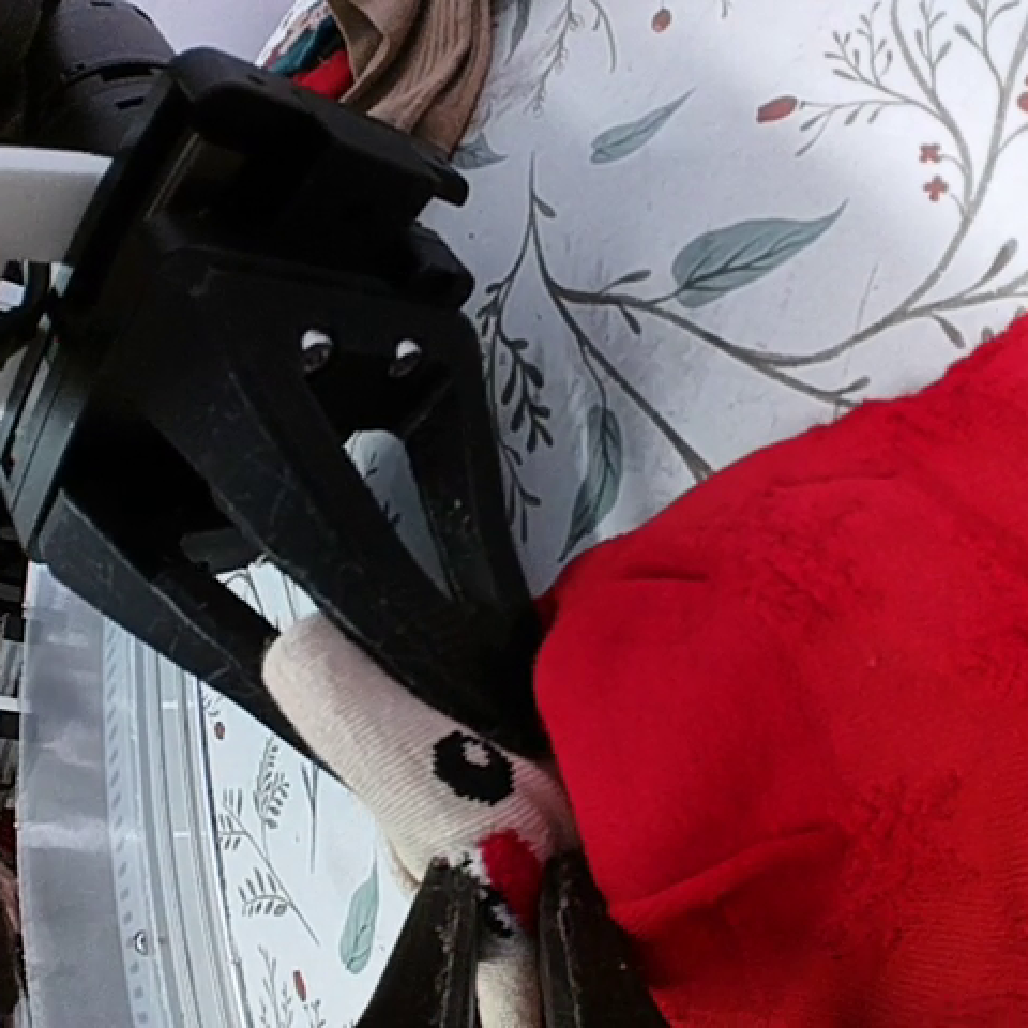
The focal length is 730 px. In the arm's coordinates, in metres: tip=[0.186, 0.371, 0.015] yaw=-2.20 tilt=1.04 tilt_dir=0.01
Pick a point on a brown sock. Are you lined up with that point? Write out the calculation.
Brown sock: at (420, 52)
Spot straight below the gripper: (583, 867)
Offset right in the picture ≈ -0.044 m
Offset up in the picture ≈ 0.222 m
Picture right, in the arm's axes = (cos(yaw), sin(yaw)) = (cos(-2.20), sin(-2.20)) = (-0.589, -0.808)
Picture up, in the arm's axes = (-sin(yaw), cos(yaw)) = (0.808, -0.589)
Move = offset right * picture right + offset up * picture up = -0.044 * (-0.589, -0.808) + 0.222 * (0.808, -0.589) = (0.205, -0.095) m
Goal = tip + move = (0.186, 0.371) + (0.205, -0.095) = (0.391, 0.276) m
Distance to move = sqrt(0.205^2 + (-0.095)^2) = 0.226 m
Lined up (within 0.02 m)? 0.226 >= 0.02, so no
